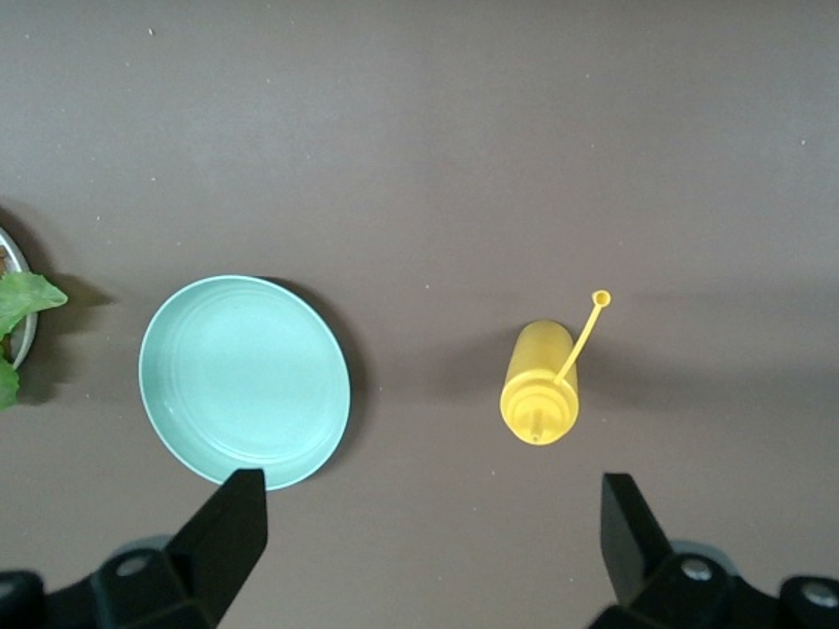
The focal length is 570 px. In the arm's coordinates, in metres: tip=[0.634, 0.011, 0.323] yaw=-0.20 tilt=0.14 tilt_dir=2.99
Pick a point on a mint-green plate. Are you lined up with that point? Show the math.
Mint-green plate: at (241, 366)
Spot straight below the gripper: (513, 300)
Error right in the picture ~ -0.248 m
Error up in the picture ~ -0.064 m
Picture right, in the arm's axes = (cos(yaw), sin(yaw)) = (cos(-0.20), sin(-0.20)) = (0.980, -0.199)
Picture up, in the arm's axes = (-sin(yaw), cos(yaw)) = (0.199, 0.980)
Move = error right * picture right + error up * picture up = -0.248 * (0.980, -0.199) + (-0.064) * (0.199, 0.980) = (-0.256, -0.013) m
Goal = tip + move = (0.634, 0.011) + (-0.256, -0.013) = (0.378, -0.002) m
Distance to move = sqrt((-0.256)**2 + (-0.013)**2) = 0.256 m
Lined up (within 0.02 m)? 0.256 >= 0.02, so no
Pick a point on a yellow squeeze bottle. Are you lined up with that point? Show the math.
Yellow squeeze bottle: at (539, 393)
Spot straight below the gripper: (513, 300)
Error right in the picture ~ 0.026 m
Error up in the picture ~ -0.032 m
Picture right, in the arm's axes = (cos(yaw), sin(yaw)) = (cos(-0.20), sin(-0.20)) = (0.980, -0.199)
Picture up, in the arm's axes = (-sin(yaw), cos(yaw)) = (0.199, 0.980)
Move = error right * picture right + error up * picture up = 0.026 * (0.980, -0.199) + (-0.032) * (0.199, 0.980) = (0.019, -0.037) m
Goal = tip + move = (0.634, 0.011) + (0.019, -0.037) = (0.653, -0.026) m
Distance to move = sqrt(0.019**2 + (-0.037)**2) = 0.042 m
Lined up (within 0.02 m)? 0.042 >= 0.02, so no
